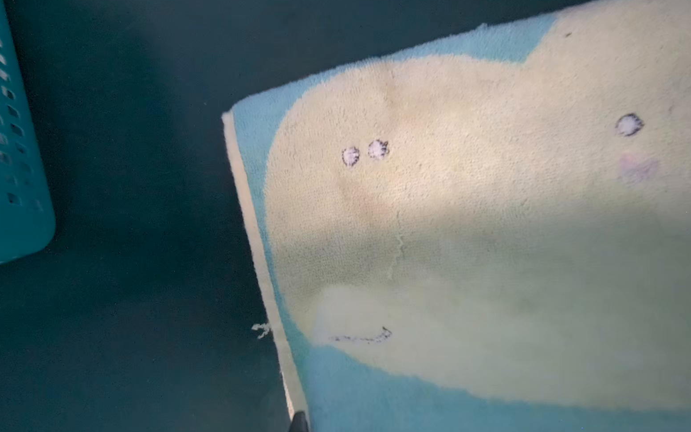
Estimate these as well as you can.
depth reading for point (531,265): 144 mm
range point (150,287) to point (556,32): 245 mm
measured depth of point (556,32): 157 mm
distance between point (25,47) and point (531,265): 317 mm
